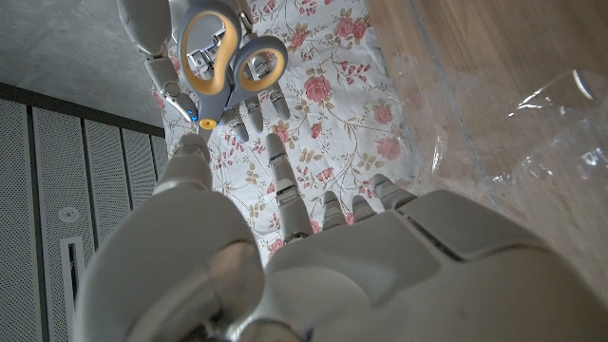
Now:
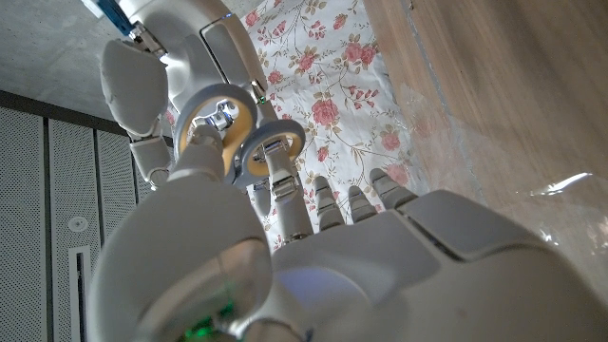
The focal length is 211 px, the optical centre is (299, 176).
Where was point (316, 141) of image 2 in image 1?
[309, 118]
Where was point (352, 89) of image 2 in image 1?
[345, 65]
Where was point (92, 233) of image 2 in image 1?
[84, 223]
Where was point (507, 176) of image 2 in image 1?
[495, 111]
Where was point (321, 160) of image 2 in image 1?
[314, 136]
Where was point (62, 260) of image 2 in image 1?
[53, 251]
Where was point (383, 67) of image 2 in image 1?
[375, 41]
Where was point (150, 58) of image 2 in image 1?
out of view
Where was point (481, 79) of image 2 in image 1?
[469, 13]
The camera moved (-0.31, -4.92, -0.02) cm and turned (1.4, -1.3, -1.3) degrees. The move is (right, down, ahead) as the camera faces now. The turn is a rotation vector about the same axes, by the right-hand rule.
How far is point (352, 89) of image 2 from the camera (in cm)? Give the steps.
In image 1: (345, 65)
Lens distortion: small, but non-square pixels can throw off triangulation
Depth by eye ~ 65.1 cm
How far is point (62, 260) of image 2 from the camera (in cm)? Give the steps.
In image 1: (53, 251)
Lens distortion: small, but non-square pixels can throw off triangulation
Depth by eye ~ 100.1 cm
